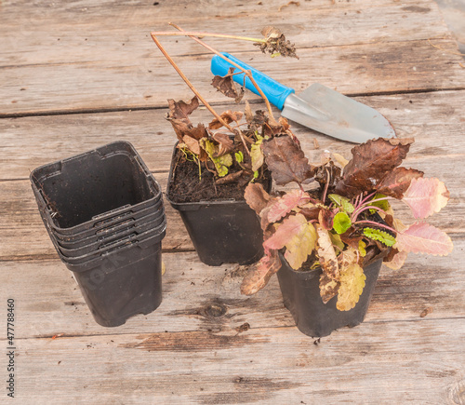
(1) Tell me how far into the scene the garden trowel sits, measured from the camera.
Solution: Depth: 998mm.
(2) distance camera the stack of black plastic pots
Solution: Estimated at 729mm.
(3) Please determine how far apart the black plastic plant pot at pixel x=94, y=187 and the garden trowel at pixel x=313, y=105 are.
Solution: My estimate is 323mm.
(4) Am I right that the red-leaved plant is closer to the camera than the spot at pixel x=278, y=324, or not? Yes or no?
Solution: yes
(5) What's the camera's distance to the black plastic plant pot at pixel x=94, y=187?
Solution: 829mm from the camera.
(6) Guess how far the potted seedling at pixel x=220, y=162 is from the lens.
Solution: Its depth is about 801mm.
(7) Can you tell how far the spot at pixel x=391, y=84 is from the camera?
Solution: The spot at pixel x=391, y=84 sits about 1058mm away.
